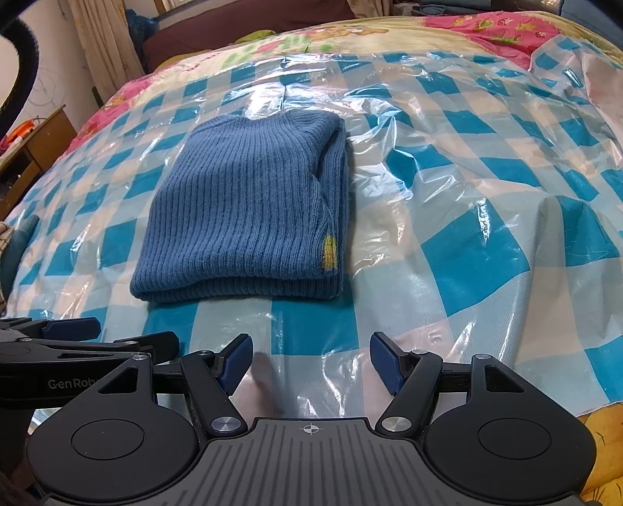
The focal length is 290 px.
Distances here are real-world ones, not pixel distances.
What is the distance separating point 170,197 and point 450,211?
8.43 inches

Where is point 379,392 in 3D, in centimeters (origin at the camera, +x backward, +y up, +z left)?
(-15.0, -7.0, -3.8)

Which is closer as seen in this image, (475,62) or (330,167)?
(330,167)

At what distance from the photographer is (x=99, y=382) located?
0.06 metres

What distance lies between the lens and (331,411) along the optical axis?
14.9 cm

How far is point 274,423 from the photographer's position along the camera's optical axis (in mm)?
57

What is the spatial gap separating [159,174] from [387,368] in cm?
37.0

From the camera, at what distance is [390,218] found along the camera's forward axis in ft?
0.68

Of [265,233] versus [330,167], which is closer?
[265,233]

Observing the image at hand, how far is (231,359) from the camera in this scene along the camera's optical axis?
100 mm

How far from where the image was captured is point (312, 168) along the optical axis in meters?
0.20

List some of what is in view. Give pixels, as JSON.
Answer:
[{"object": "wooden cabinet", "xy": [35, 143]}]

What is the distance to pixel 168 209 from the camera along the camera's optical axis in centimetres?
21.7

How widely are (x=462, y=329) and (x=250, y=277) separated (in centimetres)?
13.3

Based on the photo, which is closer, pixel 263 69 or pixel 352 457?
pixel 352 457

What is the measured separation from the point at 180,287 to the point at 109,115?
94.6 centimetres

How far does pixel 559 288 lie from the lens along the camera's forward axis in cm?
13.0

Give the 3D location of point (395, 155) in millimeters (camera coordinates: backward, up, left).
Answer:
(-240, 100, -74)
